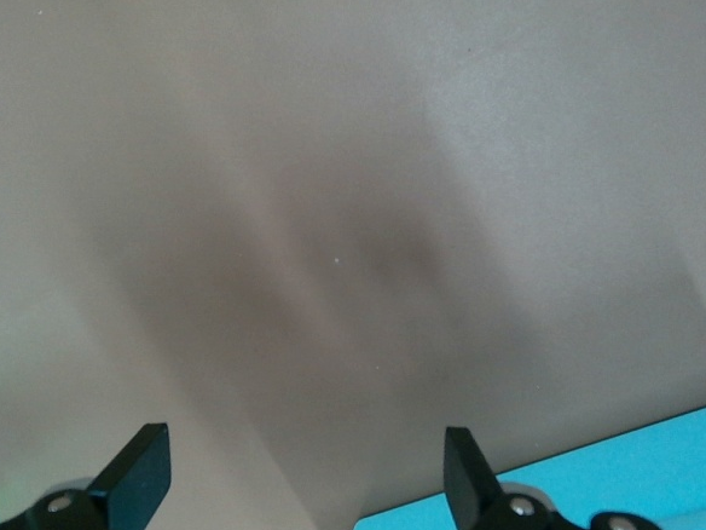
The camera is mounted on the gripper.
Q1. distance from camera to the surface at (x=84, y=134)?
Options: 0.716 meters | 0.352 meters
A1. 0.352 meters

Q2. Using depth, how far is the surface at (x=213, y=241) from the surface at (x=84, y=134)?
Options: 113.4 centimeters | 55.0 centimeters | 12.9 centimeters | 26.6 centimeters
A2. 12.9 centimeters

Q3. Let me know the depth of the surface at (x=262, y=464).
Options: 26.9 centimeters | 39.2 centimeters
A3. 39.2 centimeters

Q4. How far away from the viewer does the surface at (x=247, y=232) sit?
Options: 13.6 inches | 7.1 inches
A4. 13.6 inches

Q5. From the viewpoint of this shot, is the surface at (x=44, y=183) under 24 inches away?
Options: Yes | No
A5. Yes

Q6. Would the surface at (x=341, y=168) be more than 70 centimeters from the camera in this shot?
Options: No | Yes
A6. No

